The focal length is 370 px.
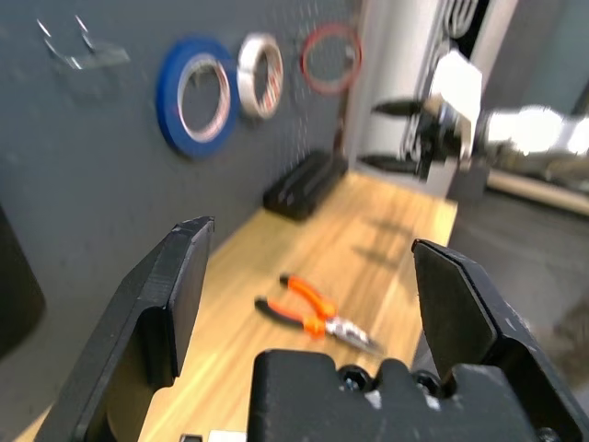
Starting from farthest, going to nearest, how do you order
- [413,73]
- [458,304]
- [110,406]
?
[413,73], [458,304], [110,406]

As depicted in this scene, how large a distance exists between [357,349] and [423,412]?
0.35 m

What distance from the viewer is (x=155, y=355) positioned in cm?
8.4

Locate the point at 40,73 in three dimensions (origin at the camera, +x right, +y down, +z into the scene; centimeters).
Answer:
(-16.4, -9.7, 23.4)

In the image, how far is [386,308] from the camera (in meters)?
0.43

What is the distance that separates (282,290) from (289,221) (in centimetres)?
14.1

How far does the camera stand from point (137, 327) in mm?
76

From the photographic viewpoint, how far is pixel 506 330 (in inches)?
3.14

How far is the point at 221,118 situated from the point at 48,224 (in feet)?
0.67

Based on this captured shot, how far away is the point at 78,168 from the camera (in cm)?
27.3

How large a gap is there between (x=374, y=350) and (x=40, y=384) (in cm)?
30.6

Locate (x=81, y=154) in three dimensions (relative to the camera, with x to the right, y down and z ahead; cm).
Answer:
(-15.9, -5.2, 27.2)

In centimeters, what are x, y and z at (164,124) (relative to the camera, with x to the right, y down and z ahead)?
(-11.7, -8.9, 32.8)

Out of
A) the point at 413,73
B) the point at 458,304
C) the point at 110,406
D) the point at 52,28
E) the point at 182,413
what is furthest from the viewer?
the point at 413,73

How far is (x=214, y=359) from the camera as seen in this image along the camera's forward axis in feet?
1.28

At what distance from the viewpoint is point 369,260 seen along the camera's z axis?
0.49m

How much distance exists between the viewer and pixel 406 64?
1.05 meters

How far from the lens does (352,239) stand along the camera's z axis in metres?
0.53

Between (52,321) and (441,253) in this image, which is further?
(52,321)

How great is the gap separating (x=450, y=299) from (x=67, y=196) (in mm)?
276

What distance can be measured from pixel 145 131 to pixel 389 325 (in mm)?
323

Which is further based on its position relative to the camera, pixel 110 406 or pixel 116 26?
pixel 116 26
